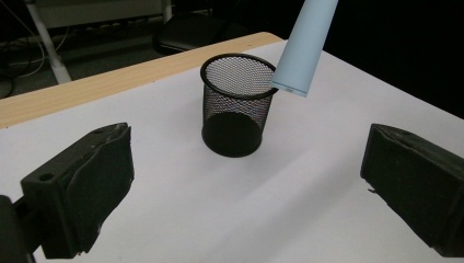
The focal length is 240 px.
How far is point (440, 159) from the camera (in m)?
0.07
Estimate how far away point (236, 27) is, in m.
1.05
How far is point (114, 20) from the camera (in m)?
1.88
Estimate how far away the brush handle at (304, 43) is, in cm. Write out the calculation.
True span ≈ 2.6 cm
Edge pixels: (289, 38), (322, 49)
Span in the image = sqrt((322 - 289)^2 + (49 - 38)^2) = 35 px
Distance from the camera = focal length * true span / span in the image = 240 * 2.6 / 35 = 17.8 cm
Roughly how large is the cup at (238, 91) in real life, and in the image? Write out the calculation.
True span ≈ 12.7 cm
Edge pixels: (238, 53), (240, 155)
Span in the image = sqrt((240 - 238)^2 + (155 - 53)^2) = 102 px
